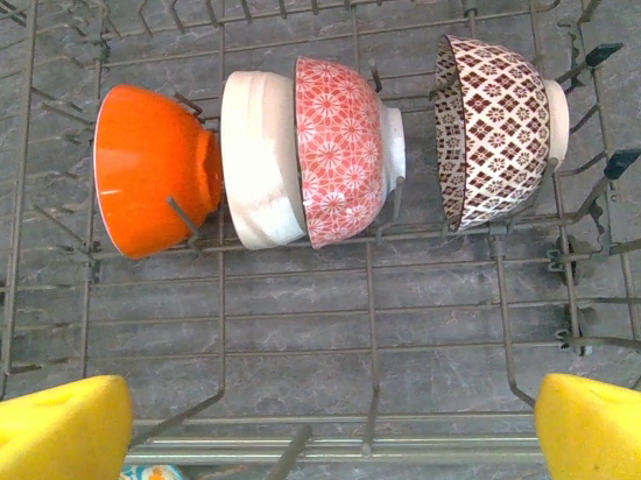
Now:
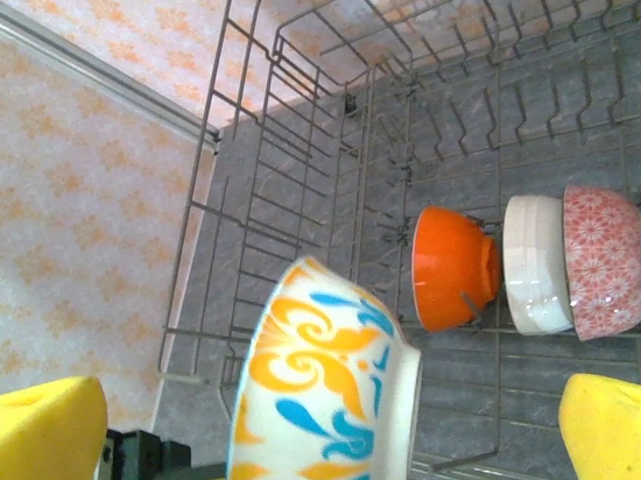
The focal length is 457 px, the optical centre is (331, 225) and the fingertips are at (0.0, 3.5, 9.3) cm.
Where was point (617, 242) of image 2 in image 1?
[354, 121]
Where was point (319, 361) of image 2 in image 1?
out of view
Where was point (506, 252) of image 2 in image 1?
[224, 139]
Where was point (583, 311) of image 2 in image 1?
[316, 209]
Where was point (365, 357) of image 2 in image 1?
out of view
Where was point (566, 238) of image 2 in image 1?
[299, 114]
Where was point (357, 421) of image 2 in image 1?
out of view
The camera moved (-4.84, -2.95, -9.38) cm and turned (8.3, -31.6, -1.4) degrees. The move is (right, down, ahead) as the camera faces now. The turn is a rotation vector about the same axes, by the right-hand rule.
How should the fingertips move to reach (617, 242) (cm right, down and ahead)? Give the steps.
Same point in image 1: (354, 121)
Lens distortion: small
Corrected for the turn = (354, 121) rotated by (-8.3, 31.6, 1.4) degrees = (643, 181)
Parallax in y = 181 - 242 = -61 px
Pixels from centre = 181 - 225 = -44 px
Depth = (focal length * move down - pixels from centre * move ahead) / parallax = (457 * (-2.95) - (-44) * (-9.38)) / (-61) = (-1348.15 - 412.72) / (-61) = -1760.87 / (-61) = 28.9 cm
Right of the camera ~ 18.3 cm
Down from the camera ~ 1.1 cm
Offset = (right, down, depth) - fingertips = (18.3, 1.1, 28.9) - (0.0, 3.5, 9.3) = (18.3, -2.4, 19.6) cm
Between the fingers? no
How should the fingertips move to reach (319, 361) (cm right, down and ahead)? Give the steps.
Same point in image 1: out of view, so can't triangulate
Depth ~ 16.0 cm
Right of the camera = (x - centre x) * depth / focal length = (319 - 331) * 16.0 / 457 = -0.4 cm
Down from the camera = (y - centre y) * depth / focal length = (361 - 225) * 16.0 / 457 = 4.8 cm
Offset = (right, down, depth) - fingertips = (-0.4, 4.8, 16.0) - (0.0, 3.5, 9.3) = (-0.4, 1.3, 6.7) cm
Between the fingers? no
